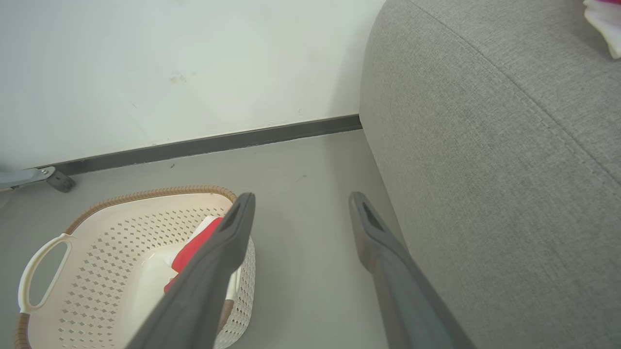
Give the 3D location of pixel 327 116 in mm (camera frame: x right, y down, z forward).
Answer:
(36, -189, 577)

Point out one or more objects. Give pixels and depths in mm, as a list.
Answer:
- seat (484,170): 166 mm
- basket (123,201): 373 mm

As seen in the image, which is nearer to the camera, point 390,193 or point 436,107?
point 436,107

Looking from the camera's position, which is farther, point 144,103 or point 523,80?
point 144,103

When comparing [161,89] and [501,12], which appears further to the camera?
[161,89]

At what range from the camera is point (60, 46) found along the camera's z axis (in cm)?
40.1

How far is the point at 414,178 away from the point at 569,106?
141 mm

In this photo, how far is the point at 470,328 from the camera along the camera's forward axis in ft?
0.621

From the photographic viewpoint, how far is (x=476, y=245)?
0.576 ft

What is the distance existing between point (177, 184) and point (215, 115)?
0.195 metres

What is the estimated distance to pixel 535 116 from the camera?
14.1 cm

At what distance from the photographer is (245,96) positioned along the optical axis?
51.8 centimetres

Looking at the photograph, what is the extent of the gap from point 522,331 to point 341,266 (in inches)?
11.63

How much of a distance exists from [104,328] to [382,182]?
56.9 centimetres

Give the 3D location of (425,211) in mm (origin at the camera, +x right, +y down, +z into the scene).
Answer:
(119, 19, 247)

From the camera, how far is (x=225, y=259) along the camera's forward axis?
0.078 m

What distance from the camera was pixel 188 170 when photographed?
60.3 cm

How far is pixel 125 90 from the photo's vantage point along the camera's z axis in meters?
0.483
